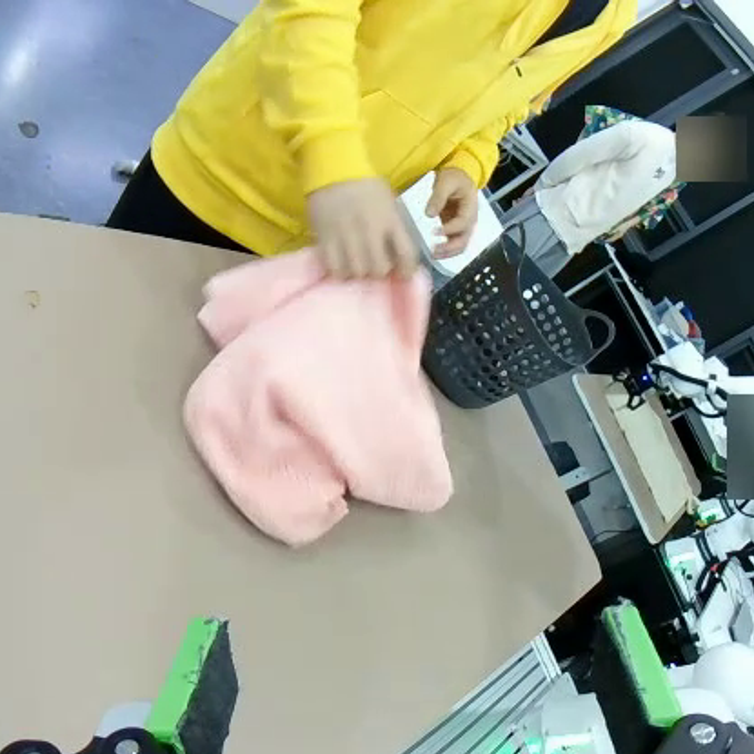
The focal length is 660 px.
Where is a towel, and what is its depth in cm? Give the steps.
Pixel: (326, 391)
Edges: (295, 252), (327, 530)
Apparent size = √((327 − 295)² + (530 − 252)²) = 280 px
True size ≈ 28.9 cm
Distance = focal length × true size ÷ apparent size = 660 × 28.9 ÷ 280 = 68.1 cm
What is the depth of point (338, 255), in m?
0.611
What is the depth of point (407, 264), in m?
0.643
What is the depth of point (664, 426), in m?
2.604
